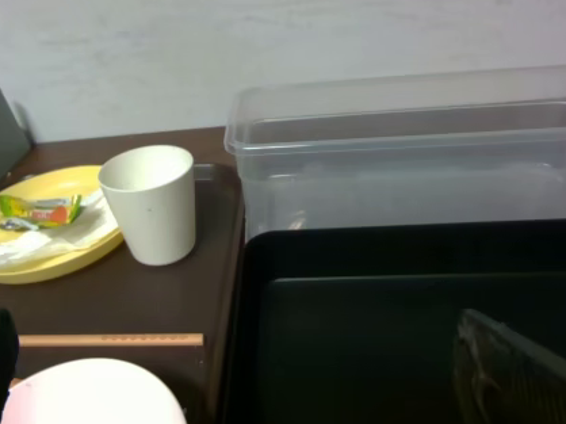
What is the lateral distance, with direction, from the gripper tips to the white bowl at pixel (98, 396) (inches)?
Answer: Left 2.7 inches.
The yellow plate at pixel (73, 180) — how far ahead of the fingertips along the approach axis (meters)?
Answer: About 0.385 meters.
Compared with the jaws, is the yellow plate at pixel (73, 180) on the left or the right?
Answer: Left.
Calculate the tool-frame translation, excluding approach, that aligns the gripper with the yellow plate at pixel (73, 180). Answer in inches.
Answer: Left 7.0 inches, down 5.2 inches.
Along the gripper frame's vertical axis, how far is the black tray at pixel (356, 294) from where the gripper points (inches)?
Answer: Down 5.3 inches.
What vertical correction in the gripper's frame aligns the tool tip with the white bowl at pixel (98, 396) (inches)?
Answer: Down 5.0 inches.
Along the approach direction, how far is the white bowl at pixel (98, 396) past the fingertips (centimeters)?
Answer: About 9.3 centimeters.
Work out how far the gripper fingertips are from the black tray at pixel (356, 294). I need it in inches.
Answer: About 9.8 inches.
